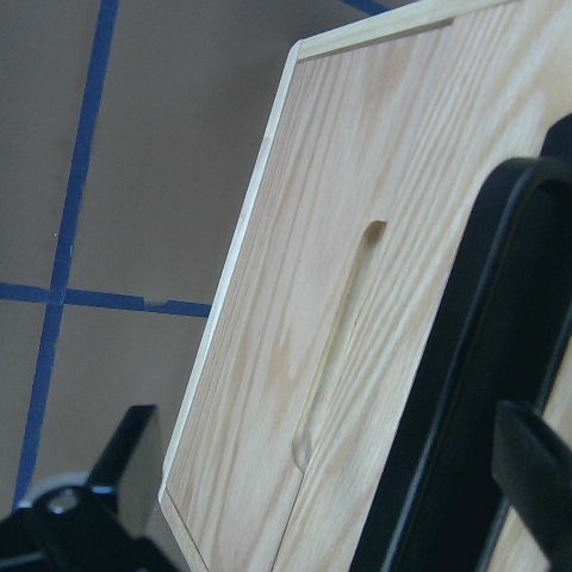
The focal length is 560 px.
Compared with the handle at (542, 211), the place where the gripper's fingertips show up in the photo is lower.
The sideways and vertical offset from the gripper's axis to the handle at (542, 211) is 61mm to the right and 58mm up.
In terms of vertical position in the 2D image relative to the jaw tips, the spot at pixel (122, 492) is further down.
